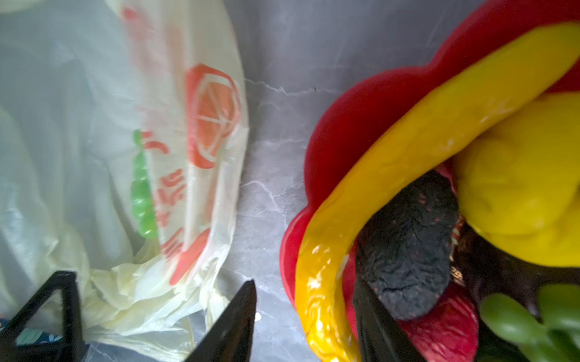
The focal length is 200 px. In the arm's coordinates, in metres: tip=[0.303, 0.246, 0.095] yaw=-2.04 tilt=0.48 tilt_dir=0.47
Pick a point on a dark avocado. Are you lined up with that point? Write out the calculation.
Dark avocado: pixel (407, 250)
Spot straight below the gripper: (310, 272)
Error right in the picture ≈ 0.046 m
Error up in the picture ≈ 0.012 m
Picture right, in the arm's axes = (cos(yaw), sin(yaw)) = (cos(-2.04), sin(-2.04)) = (-0.452, -0.892)
Picture up, in the arm's axes = (-sin(yaw), cos(yaw)) = (0.892, -0.452)
Move = error right × picture right + error up × picture up = 0.046 × (-0.452, -0.892) + 0.012 × (0.892, -0.452) = (-0.010, -0.046) m
New position = tip + move = (0.303, 0.246) + (-0.010, -0.046) = (0.293, 0.200) m
Distance to move = √((-0.010)² + (-0.046)²) = 0.047 m
Lined up (within 0.02 m)? 0.047 ≥ 0.02, so no
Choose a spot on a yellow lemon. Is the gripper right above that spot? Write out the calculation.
Yellow lemon: pixel (517, 187)
Spot straight below the gripper: (310, 272)
Error right in the picture ≈ 0.079 m
Error up in the picture ≈ 0.049 m
Picture right, in the arm's axes = (cos(yaw), sin(yaw)) = (cos(-2.04), sin(-2.04)) = (-0.452, -0.892)
Picture up, in the arm's axes = (-sin(yaw), cos(yaw)) = (0.892, -0.452)
Move = error right × picture right + error up × picture up = 0.079 × (-0.452, -0.892) + 0.049 × (0.892, -0.452) = (0.008, -0.093) m
New position = tip + move = (0.303, 0.246) + (0.008, -0.093) = (0.311, 0.153) m
Distance to move = √(0.008² + (-0.093)²) = 0.093 m
Lined up (within 0.02 m)? 0.093 ≥ 0.02, so no
